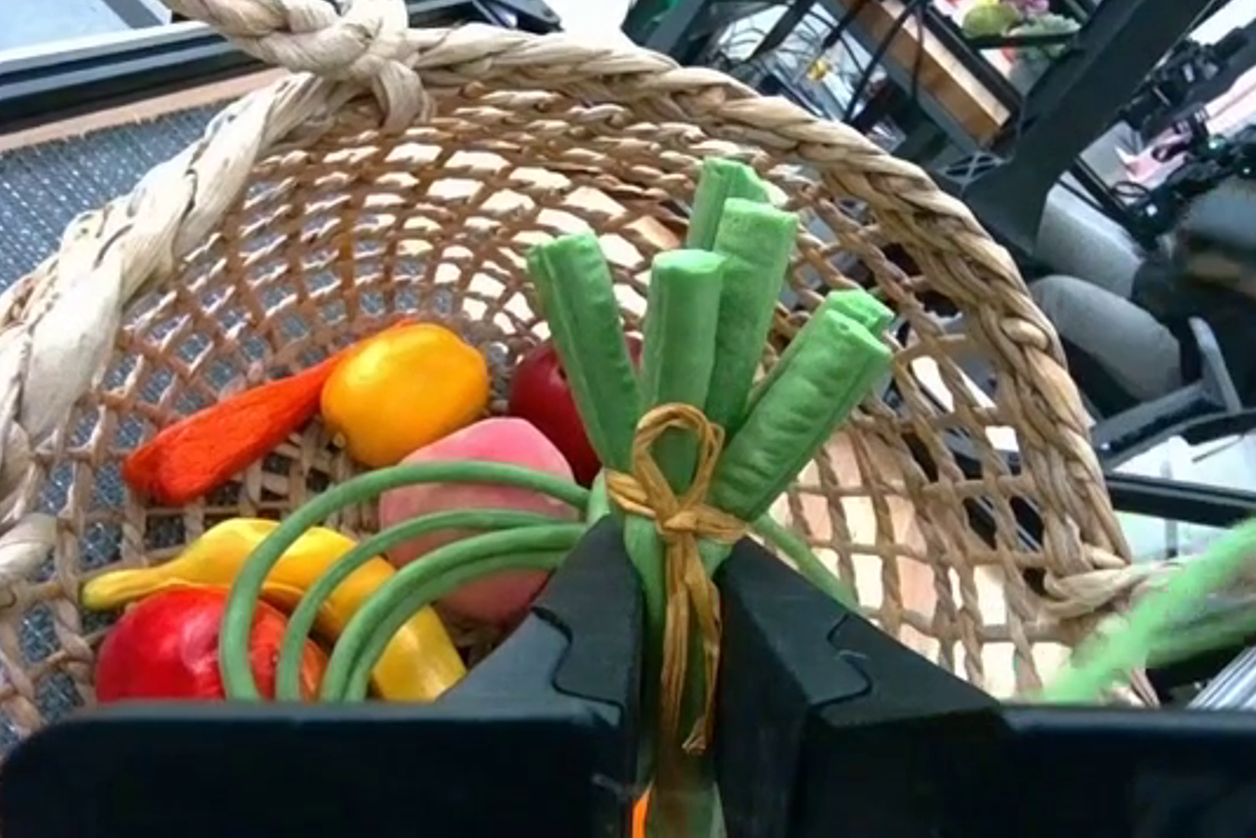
If the lemon were knocked directly away from the red pepper at x=170, y=650, would it slide toward the right or left edge of the picture?
a. left
b. right
b

Poking the lemon so it drifts toward the red pepper at x=170, y=650: right or left side, as the camera sees it?
a. left
b. right
b

If air were blown at the carrot from the photo's middle outward, which way would the carrot be pushed, left or right?
a. right
b. left
b

